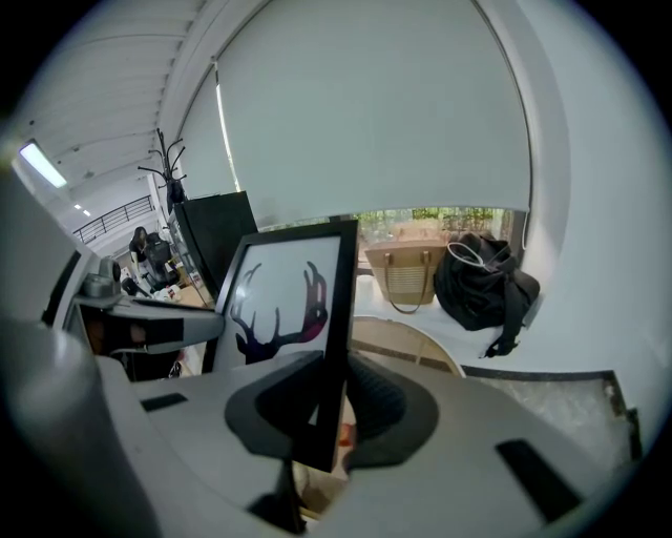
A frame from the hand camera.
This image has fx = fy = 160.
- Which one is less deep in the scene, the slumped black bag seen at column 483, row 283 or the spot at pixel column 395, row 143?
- The slumped black bag seen at column 483, row 283
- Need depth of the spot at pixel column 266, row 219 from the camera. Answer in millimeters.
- About 1043 mm
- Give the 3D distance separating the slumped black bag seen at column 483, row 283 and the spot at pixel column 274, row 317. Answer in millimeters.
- About 559 mm
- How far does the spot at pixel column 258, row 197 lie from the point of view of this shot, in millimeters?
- About 983 mm
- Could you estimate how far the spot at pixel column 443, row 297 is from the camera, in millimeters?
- About 490 mm
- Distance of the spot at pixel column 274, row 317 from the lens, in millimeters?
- About 133 mm
